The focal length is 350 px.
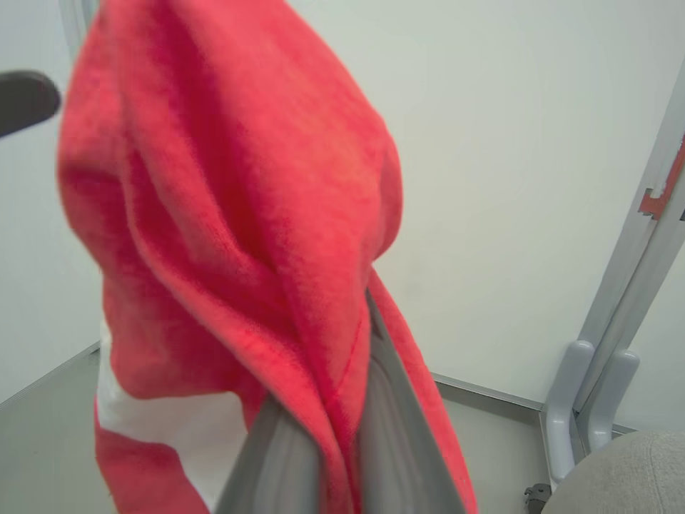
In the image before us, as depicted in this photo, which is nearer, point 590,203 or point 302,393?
point 302,393

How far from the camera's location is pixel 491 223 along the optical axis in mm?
585

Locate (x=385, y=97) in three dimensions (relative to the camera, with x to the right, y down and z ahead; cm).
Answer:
(7.0, -25.8, 56.5)

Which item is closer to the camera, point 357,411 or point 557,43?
point 357,411

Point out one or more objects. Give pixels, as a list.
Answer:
- cloth (229,178)

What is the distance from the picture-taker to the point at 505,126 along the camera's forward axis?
1.723ft

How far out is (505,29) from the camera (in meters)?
0.480

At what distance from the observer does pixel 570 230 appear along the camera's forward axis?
1.809ft

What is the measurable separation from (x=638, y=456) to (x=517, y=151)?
0.404 meters

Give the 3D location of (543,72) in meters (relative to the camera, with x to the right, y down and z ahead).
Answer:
(0.278, -0.256, 0.485)

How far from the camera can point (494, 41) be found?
48.9 cm

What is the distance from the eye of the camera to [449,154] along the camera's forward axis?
0.566m

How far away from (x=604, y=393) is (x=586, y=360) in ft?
0.229

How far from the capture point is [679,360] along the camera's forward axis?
56.3 cm

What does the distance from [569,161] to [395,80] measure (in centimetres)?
28.5

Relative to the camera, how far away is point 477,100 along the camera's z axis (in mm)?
525

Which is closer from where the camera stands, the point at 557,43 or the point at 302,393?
the point at 302,393

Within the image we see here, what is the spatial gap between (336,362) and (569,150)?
1.902 ft
